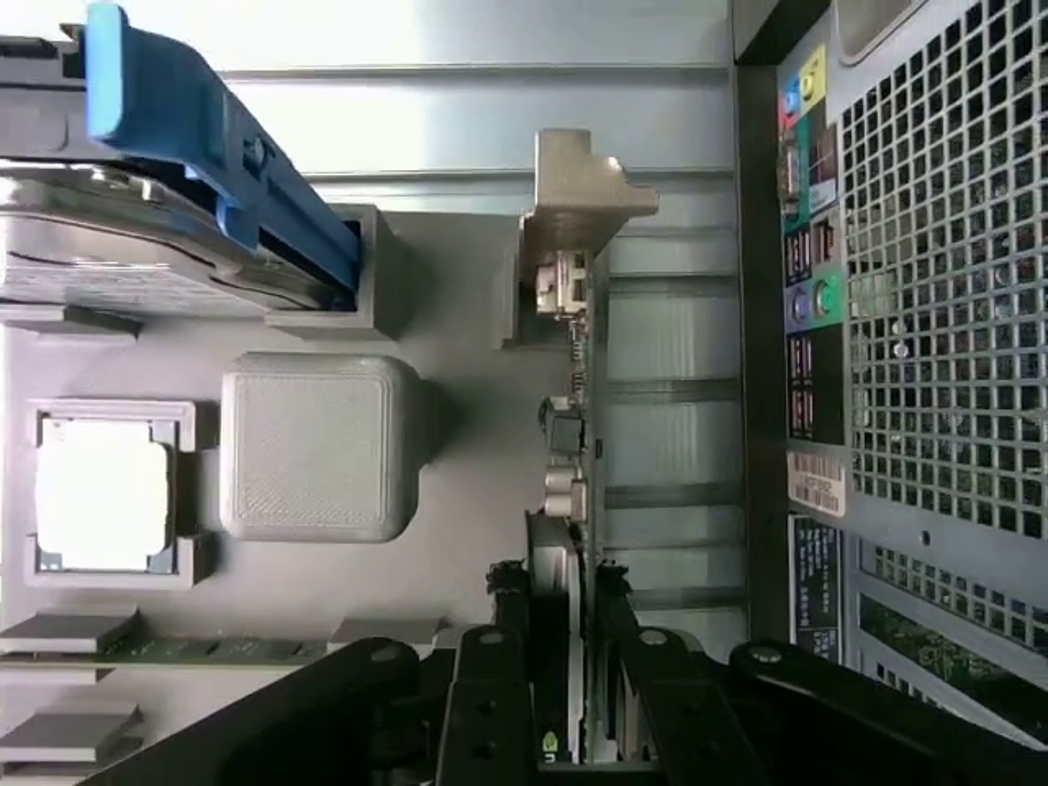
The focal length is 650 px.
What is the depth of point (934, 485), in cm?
15.3
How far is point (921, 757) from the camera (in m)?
0.077
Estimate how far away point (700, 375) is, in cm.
24.5
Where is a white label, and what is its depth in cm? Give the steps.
Position in the image: (816, 475)
Edges: (816, 456), (816, 508)
Apparent size = 508 - 456 = 52 px
True size: about 1.7 cm
Distance = focal length * true size / apparent size = 650 * 1.7 / 52 = 21.2 cm
